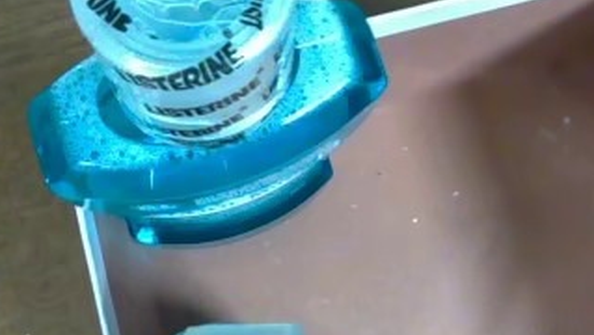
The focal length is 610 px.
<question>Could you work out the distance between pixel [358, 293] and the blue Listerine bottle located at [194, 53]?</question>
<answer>About 0.183 metres.</answer>
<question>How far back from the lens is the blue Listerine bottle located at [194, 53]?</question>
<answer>About 0.078 metres.</answer>
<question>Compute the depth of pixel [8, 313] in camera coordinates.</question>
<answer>About 0.235 metres.</answer>
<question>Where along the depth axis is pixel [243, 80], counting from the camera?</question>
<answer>About 0.086 metres.</answer>
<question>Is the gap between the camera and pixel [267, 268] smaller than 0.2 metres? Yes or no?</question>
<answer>No.</answer>
